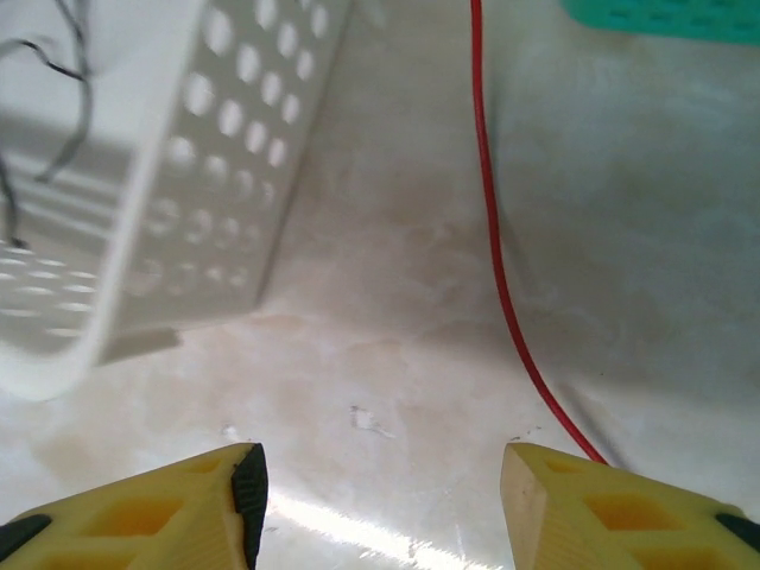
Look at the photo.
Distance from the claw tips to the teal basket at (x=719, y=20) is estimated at 0.159m.
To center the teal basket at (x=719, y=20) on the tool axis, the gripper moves 0.100m right and 0.085m up.
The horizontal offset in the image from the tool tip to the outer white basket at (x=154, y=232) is 0.048m left.
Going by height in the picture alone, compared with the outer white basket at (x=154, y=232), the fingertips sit lower.
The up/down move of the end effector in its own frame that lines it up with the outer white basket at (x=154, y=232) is 0.041m up.
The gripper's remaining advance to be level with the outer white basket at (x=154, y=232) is 0.026m.
